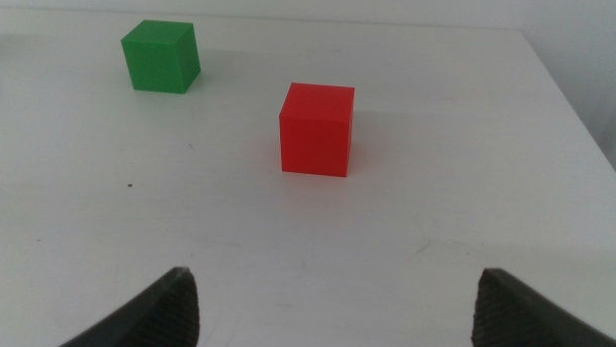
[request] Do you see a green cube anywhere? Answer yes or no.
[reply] yes
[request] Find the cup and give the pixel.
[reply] I can't tell, because I don't see any cup.
